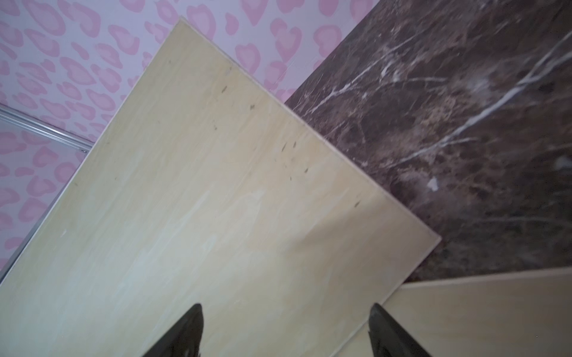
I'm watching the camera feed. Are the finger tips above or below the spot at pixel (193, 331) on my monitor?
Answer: above
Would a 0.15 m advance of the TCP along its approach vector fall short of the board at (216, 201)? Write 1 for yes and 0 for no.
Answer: 0
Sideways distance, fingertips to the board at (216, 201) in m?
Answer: 0.068 left
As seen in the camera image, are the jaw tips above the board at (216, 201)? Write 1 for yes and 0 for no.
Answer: 0
